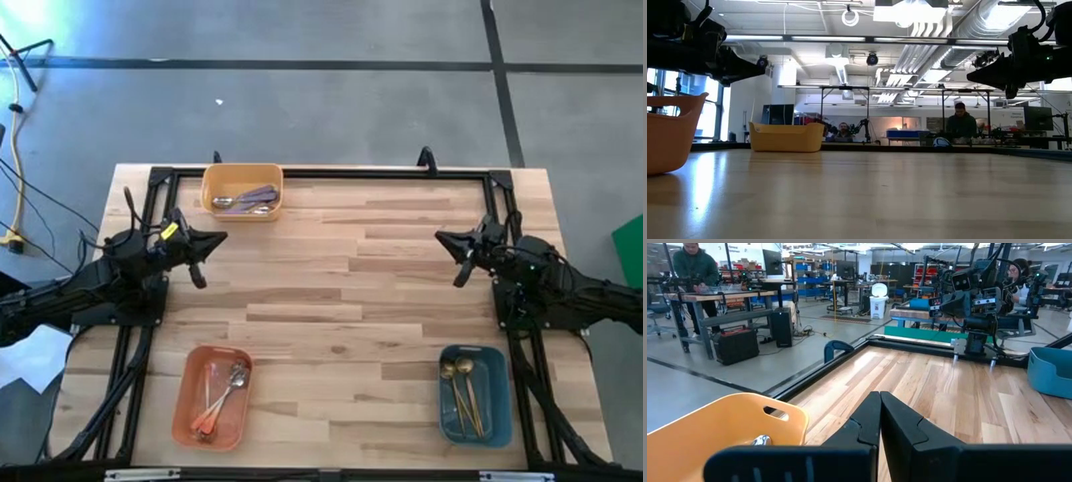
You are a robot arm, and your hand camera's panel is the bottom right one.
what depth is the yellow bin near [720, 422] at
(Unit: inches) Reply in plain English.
The estimated depth of the yellow bin near [720, 422] from the camera is 11.7 inches.
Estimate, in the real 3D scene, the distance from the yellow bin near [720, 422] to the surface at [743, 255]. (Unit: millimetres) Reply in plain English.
The real-world distance between the yellow bin near [720, 422] and the surface at [743, 255] is approximately 5025 millimetres.
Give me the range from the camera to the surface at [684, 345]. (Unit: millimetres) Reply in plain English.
The surface at [684, 345] is at a depth of 3351 millimetres.
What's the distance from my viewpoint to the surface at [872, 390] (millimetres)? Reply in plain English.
The range from the camera to the surface at [872, 390] is 499 millimetres.
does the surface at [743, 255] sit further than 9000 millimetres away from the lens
No
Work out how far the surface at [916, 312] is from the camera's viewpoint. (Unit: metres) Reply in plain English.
Along the camera's viewing axis, the surface at [916, 312] is 1.773 metres out.
